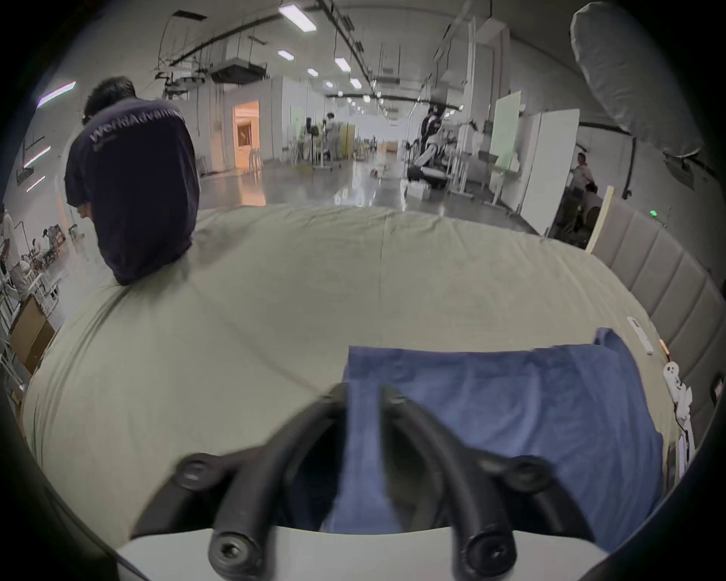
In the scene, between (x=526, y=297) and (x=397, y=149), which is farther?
(x=397, y=149)

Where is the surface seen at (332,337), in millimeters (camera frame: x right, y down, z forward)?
(-39, 59, 270)

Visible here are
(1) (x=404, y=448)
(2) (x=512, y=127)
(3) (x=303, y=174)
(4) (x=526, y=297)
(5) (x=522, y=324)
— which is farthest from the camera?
(3) (x=303, y=174)

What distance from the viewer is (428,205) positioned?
2.530 metres

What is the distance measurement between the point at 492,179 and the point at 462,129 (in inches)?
62.53

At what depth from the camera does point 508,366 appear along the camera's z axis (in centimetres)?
23.0

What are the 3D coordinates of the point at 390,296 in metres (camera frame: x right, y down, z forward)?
(0.043, 0.008, 0.341)

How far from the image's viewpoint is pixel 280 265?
15.66 inches

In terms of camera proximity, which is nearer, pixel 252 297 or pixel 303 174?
pixel 252 297

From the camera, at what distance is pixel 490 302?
345 millimetres

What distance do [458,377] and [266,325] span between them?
25.6 cm

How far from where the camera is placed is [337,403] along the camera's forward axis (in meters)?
0.085

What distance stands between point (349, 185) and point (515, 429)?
3605mm

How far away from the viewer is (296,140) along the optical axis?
5.141 meters

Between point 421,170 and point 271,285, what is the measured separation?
364.5 cm

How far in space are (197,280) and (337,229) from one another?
354mm

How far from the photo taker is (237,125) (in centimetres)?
471.2

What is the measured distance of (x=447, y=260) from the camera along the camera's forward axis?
450 mm

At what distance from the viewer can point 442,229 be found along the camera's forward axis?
593mm

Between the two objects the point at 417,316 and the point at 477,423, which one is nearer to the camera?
the point at 477,423

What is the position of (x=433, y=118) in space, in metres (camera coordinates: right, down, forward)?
(1.184, -2.927, 2.762)

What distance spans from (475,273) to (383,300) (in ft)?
0.747

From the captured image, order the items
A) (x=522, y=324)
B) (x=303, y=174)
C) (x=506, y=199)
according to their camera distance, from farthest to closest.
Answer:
(x=303, y=174)
(x=506, y=199)
(x=522, y=324)
